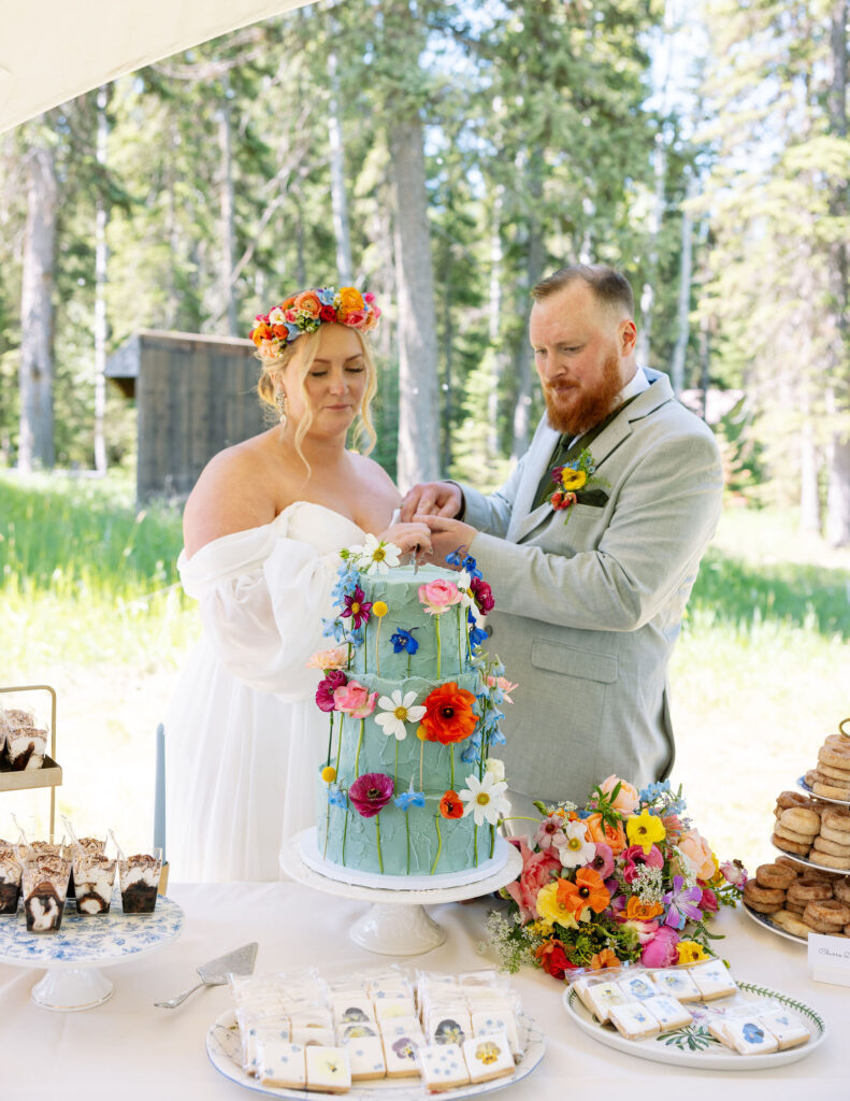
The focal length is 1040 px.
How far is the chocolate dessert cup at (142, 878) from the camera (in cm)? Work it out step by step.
Endpoints: (140, 853), (140, 913)
Actual size ≈ 10.5 cm
Size in the image = 913 - 853 = 60 px
Depth = focal length × actual size / size in the image = 1040 × 10.5 / 60 = 182.0 cm
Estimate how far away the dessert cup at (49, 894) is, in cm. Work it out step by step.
Endpoints: (48, 855), (38, 933)
Actual size ≈ 13.1 cm
Size in the image = √((48 - 38)² + (933 - 855)²) = 79 px
Depth = focal length × actual size / size in the image = 1040 × 13.1 / 79 = 172.5 cm
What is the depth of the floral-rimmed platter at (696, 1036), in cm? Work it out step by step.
Endpoints: (583, 1031), (824, 1024)
Actual size ≈ 37.0 cm
Size in the image = √((824 - 583)² + (1031 - 1024)²) = 241 px
Depth = focal length × actual size / size in the image = 1040 × 37.0 / 241 = 159.7 cm
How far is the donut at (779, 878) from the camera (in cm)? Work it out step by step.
Endpoints: (755, 874), (796, 877)
Actual size ≈ 8.4 cm
Size in the image = √((796 - 755)² + (877 - 874)²) = 41 px
Depth = focal length × actual size / size in the image = 1040 × 8.4 / 41 = 213.1 cm
